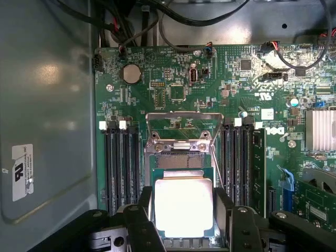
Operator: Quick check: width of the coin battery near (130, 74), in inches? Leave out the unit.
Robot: 0.9
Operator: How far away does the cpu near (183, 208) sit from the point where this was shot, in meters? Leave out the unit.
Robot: 0.133
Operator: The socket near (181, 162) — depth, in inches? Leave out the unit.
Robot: 8.7
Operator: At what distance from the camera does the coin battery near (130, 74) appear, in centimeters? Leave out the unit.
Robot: 21.8
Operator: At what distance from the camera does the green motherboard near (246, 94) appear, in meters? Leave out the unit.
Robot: 0.221
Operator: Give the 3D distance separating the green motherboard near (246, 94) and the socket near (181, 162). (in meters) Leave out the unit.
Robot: 0.102
